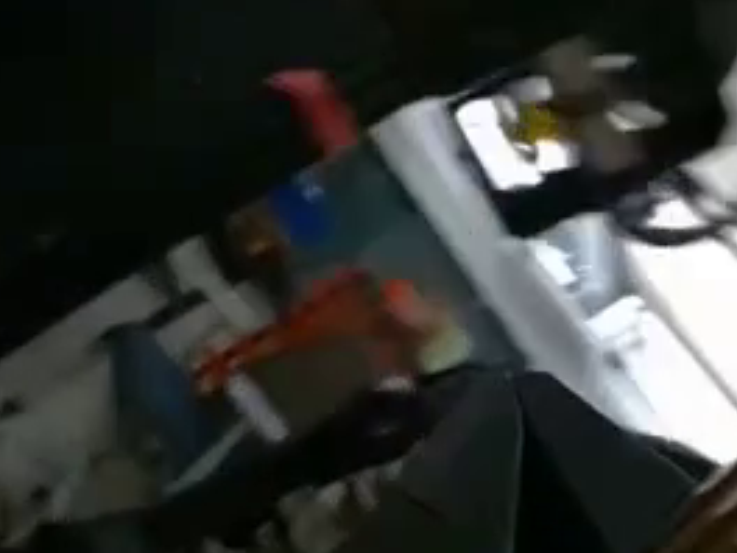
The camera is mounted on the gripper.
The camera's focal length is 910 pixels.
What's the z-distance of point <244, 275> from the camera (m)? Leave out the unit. 3.85
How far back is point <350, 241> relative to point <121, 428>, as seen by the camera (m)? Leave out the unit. 1.18
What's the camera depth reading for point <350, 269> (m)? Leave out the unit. 3.93
